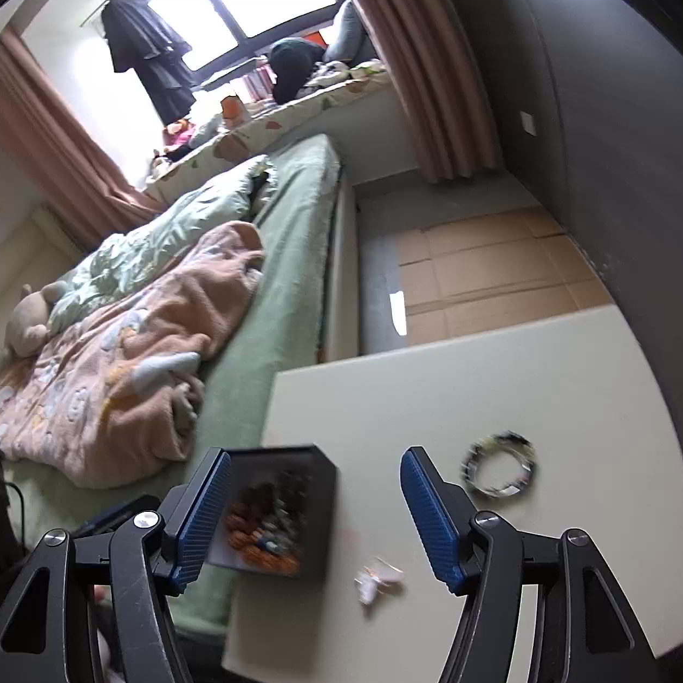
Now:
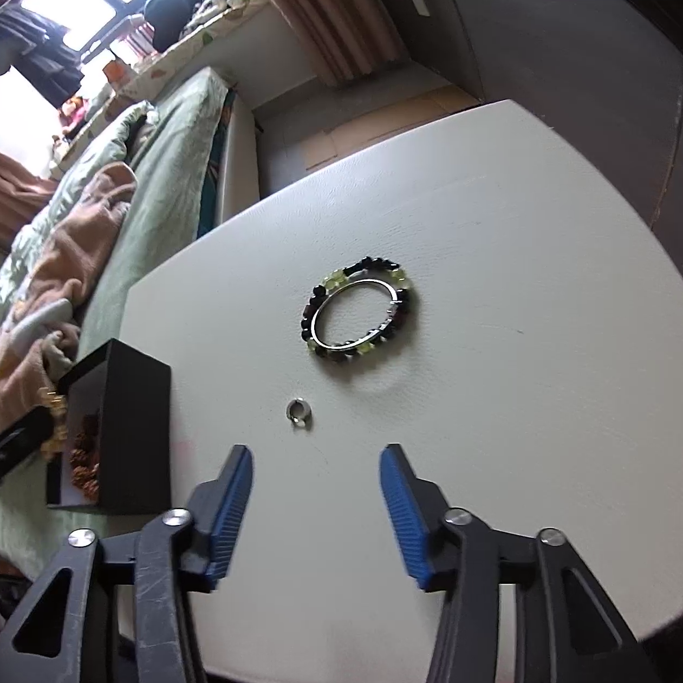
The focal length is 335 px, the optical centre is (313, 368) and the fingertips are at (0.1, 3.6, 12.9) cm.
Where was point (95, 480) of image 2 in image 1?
[257, 548]
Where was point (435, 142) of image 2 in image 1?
[560, 341]
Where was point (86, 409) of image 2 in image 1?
[246, 482]
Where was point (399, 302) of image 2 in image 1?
[528, 470]
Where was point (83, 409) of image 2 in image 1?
[242, 480]
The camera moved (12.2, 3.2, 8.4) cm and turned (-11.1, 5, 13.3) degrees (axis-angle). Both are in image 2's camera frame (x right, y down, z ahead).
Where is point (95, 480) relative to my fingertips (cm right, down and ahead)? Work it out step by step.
Match in image 1: (257, 548)
Lens distortion: too large to triangulate
Depth ≈ 20.6 cm
Right of the camera ≈ -16.7 cm
Down from the camera ≈ 8.5 cm
From the fingertips = (right, down, depth) - fingertips = (-16.7, 8.5, 20.6) - (0.1, 3.6, 12.9) = (-16.8, 4.9, 7.7) cm
Between the fingers? no
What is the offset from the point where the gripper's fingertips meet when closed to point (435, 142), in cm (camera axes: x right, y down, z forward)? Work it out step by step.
Match in image 1: (560, 341)
Lens distortion: too large to triangulate
Depth ≈ 19.7 cm
Right of the camera ≈ 9.2 cm
Down from the camera ≈ -17.1 cm
From the fingertips = (right, down, depth) - fingertips = (9.2, -17.1, 19.7) - (0.1, 3.6, 12.9) = (9.1, -20.7, 6.8) cm
Between the fingers? no
